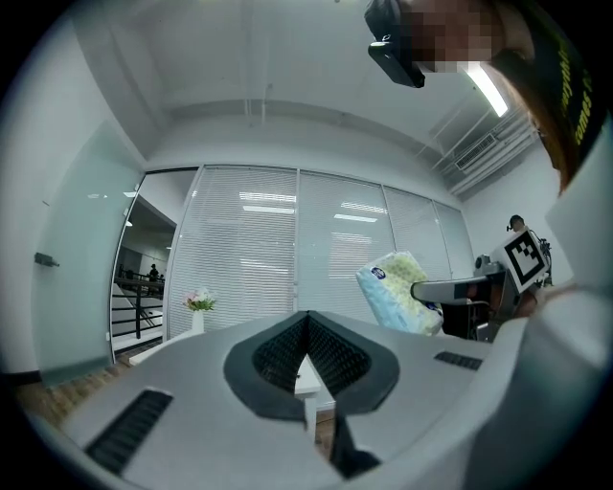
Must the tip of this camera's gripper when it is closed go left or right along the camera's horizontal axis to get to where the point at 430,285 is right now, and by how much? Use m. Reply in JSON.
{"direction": "right", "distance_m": 0.156}

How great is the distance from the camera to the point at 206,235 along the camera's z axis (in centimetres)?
114.0

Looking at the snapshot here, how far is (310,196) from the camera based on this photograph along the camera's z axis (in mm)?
1444

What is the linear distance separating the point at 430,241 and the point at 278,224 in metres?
1.927

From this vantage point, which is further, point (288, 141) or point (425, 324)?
point (288, 141)

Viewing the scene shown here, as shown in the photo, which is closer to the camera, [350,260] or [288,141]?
[350,260]

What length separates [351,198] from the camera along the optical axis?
152.9cm

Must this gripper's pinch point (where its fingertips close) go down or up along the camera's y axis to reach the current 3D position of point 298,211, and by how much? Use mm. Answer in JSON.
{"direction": "up", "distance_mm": 365}

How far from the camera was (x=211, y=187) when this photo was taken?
1.282 meters

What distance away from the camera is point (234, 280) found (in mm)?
1085

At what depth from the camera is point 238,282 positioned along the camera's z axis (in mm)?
1086

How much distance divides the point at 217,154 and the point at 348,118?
195.9cm

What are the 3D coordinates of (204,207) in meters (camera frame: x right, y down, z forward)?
(-0.996, -0.351, 1.210)

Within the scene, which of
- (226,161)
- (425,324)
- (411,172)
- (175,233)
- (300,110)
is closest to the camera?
(425,324)

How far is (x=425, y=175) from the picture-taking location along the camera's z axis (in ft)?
6.567

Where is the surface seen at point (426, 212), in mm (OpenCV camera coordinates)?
(1725, -439, 1715)

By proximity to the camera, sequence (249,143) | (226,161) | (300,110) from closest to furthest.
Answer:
1. (226,161)
2. (249,143)
3. (300,110)

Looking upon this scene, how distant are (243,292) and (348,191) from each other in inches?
57.47

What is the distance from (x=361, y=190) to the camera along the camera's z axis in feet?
5.218

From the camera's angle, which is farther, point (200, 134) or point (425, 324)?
point (200, 134)

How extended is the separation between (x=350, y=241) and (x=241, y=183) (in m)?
1.250

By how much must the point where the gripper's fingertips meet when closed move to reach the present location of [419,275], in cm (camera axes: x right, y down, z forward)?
(15.9, -0.6, 7.2)

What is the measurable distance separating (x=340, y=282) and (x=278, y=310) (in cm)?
58.0

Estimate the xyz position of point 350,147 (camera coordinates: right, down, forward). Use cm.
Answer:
(60.1, -133.9, 176.4)

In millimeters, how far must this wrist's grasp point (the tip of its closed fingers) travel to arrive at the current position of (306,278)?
1116

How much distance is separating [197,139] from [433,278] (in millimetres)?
3501

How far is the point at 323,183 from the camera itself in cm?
152.3
